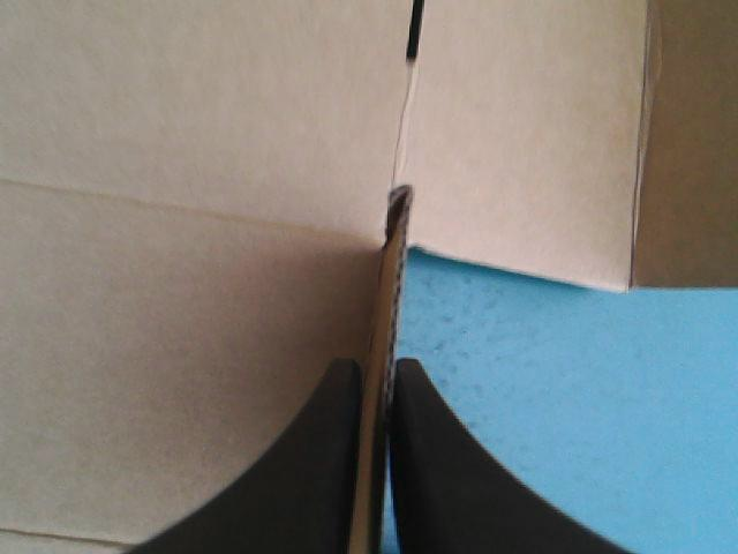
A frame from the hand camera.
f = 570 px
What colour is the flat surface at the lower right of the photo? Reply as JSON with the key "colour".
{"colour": "blue"}
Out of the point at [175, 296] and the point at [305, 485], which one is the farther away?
The point at [175, 296].
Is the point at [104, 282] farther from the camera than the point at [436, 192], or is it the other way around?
The point at [436, 192].
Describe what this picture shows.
A close-up from a gripper's camera shows two dark fingertips on either side of the edge of a brown cardboard panel, with more cardboard behind it and a blue surface at the lower right.
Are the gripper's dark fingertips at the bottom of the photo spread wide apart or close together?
They are close together, with only a thin edge of material between them.
